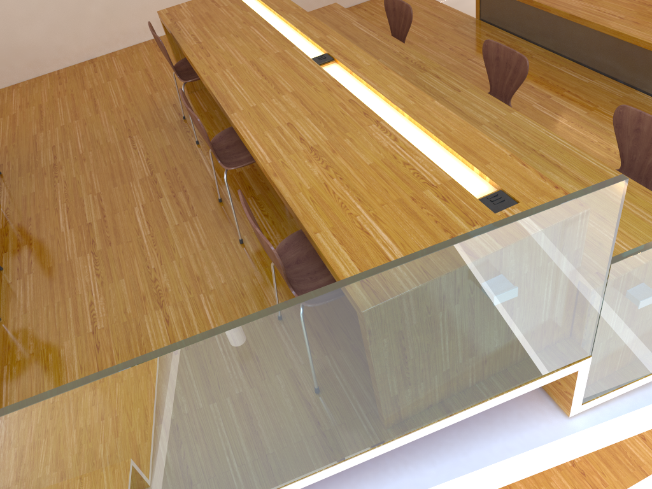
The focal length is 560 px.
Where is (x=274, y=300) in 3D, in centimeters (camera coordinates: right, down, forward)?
(-22, 24, 246)

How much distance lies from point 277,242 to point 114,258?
86cm

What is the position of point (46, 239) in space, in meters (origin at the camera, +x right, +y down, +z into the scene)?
(-1.55, -0.03, 3.13)

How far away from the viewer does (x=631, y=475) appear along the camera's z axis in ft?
13.7

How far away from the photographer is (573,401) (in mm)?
2141

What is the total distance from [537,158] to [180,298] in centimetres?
169

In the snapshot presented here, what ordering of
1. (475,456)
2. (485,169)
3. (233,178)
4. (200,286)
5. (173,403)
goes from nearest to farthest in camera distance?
1. (173,403)
2. (485,169)
3. (475,456)
4. (200,286)
5. (233,178)

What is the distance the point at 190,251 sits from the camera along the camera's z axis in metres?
2.82

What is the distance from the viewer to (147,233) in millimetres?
3001

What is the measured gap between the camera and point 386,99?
2388mm

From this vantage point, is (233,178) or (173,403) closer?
(173,403)

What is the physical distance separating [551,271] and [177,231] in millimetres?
1970

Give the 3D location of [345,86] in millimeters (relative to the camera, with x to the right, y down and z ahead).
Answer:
(88, -718, 2572)

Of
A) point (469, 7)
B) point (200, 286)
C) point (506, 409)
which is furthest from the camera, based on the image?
point (469, 7)

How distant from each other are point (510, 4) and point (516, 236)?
3.81 m

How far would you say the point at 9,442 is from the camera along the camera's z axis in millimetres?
1319

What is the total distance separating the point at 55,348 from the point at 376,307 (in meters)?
1.70

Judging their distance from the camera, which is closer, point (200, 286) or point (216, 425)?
point (216, 425)

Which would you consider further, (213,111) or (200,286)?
(213,111)

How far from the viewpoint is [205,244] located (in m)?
2.84

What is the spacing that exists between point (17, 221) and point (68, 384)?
7.91 feet

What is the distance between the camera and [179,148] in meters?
3.63

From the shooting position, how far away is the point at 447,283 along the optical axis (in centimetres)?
150
